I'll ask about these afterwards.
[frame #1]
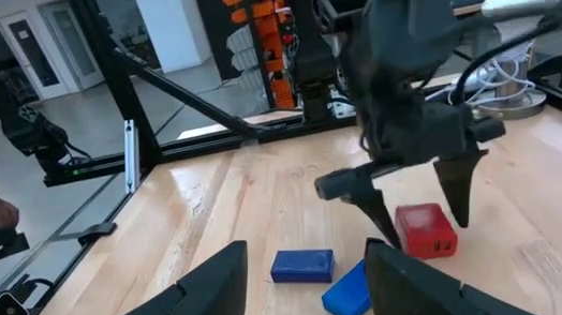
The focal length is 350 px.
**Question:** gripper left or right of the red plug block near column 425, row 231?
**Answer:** left

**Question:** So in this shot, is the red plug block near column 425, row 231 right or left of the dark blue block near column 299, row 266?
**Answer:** right

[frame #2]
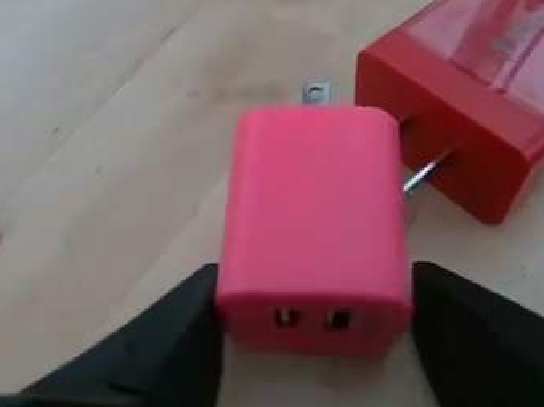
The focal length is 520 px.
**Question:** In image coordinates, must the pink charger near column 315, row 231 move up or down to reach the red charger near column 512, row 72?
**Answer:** up

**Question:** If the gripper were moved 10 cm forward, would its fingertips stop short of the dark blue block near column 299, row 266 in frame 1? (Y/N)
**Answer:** Y.

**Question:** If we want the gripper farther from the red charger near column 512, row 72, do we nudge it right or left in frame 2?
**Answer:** left

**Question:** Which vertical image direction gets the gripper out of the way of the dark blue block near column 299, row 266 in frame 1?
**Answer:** up

